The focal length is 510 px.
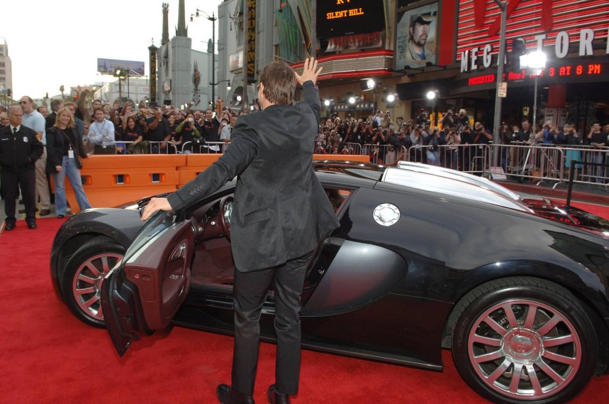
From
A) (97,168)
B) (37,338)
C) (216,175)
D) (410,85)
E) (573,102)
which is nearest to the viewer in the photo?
(216,175)

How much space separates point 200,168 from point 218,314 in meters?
6.78

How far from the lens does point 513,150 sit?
13594mm

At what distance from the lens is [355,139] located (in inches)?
723

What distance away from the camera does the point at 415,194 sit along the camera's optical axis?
320cm

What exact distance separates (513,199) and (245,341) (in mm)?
2200

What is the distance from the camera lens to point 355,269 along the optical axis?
3051 mm

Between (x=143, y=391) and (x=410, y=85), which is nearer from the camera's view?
(x=143, y=391)

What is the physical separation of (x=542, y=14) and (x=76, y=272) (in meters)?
21.4

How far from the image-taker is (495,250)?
2908 mm

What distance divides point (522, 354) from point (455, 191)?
1.10m

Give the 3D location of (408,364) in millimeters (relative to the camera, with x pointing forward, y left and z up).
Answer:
(3068, -629, -986)

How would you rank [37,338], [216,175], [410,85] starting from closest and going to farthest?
[216,175]
[37,338]
[410,85]

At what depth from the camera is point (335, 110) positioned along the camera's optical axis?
1415 inches

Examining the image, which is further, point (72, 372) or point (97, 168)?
point (97, 168)

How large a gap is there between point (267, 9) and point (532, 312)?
5066 cm

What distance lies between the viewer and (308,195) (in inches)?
101

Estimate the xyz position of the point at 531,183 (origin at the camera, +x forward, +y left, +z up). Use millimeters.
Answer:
(13062, -5848, 483)

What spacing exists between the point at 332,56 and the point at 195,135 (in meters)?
22.4

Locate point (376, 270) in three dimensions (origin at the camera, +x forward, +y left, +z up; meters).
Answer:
(3.03, -0.43, -0.41)

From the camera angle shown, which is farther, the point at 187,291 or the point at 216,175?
the point at 187,291

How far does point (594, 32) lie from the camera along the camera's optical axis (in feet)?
60.0

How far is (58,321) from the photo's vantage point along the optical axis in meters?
4.18
